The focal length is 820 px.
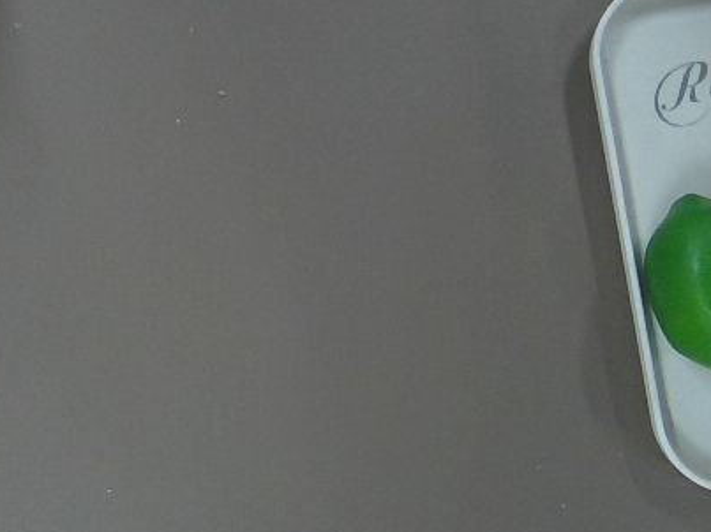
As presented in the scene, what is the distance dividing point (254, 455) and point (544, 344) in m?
0.132

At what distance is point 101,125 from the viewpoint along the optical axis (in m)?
0.341

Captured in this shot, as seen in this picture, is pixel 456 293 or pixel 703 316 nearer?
pixel 703 316

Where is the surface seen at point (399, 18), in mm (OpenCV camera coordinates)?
(19, -107, 356)

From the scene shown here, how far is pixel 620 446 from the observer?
35.5cm

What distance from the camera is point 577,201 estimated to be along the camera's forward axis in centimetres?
35.9

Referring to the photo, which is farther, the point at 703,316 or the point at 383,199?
the point at 383,199

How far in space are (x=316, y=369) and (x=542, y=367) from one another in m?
0.097

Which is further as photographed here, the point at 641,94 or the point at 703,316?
the point at 641,94

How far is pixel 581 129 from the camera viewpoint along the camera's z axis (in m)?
0.361

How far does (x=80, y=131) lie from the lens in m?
0.340

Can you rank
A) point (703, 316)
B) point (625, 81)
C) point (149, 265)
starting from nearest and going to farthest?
1. point (703, 316)
2. point (149, 265)
3. point (625, 81)

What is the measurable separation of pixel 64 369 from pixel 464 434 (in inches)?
6.70

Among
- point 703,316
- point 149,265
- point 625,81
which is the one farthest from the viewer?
point 625,81

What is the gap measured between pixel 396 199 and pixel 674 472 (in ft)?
0.551

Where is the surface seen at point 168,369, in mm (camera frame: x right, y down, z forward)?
(-78, 43, 338)

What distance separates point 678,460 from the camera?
0.347 m

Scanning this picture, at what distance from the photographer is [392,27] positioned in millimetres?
355

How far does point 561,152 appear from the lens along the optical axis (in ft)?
1.180

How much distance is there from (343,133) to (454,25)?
67 mm

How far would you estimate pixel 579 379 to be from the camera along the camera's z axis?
355 mm

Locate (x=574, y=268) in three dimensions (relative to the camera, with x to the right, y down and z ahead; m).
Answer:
(0.094, 0.001, 0.357)

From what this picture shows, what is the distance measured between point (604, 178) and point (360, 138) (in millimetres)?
107
